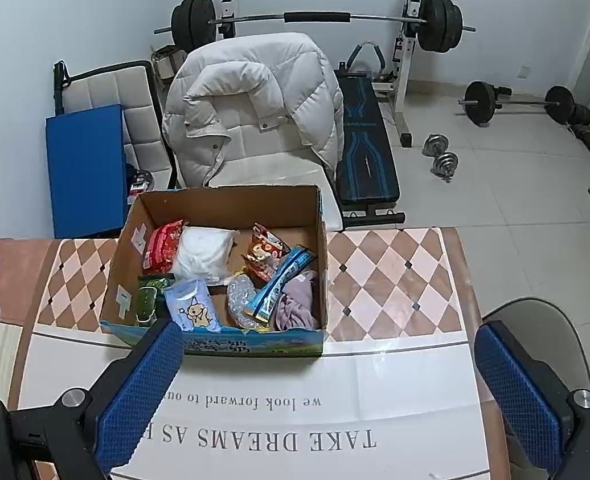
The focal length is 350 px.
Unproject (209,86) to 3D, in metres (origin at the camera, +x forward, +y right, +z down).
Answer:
(0.966, -0.266, -0.454)

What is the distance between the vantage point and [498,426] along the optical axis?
16.55 inches

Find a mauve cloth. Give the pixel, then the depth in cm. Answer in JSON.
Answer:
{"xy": [296, 305], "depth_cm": 51.8}

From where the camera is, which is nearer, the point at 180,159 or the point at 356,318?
the point at 356,318

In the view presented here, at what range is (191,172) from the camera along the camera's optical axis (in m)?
1.20

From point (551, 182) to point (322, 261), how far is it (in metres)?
1.91

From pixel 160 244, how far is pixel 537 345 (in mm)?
643

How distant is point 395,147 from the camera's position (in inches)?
72.55

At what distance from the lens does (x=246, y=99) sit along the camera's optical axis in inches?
41.57

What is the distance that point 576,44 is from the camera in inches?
65.41

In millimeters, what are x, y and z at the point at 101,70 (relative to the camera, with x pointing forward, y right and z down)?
(971, -680, -560)

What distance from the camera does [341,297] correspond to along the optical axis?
0.58 metres

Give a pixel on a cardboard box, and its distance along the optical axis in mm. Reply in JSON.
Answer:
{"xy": [126, 257], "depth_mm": 548}

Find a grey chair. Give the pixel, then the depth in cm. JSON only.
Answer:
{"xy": [541, 337], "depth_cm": 42.2}

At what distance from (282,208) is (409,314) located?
284 millimetres

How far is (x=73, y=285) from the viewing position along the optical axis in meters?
0.61

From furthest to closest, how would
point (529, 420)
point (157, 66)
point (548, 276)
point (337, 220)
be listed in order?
1. point (157, 66)
2. point (548, 276)
3. point (337, 220)
4. point (529, 420)

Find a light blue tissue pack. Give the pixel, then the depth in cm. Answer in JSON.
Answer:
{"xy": [194, 311], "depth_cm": 51.9}

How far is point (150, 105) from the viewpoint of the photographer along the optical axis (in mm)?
1042

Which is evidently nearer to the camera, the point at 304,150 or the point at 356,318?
the point at 356,318

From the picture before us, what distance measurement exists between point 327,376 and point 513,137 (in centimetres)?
215.3
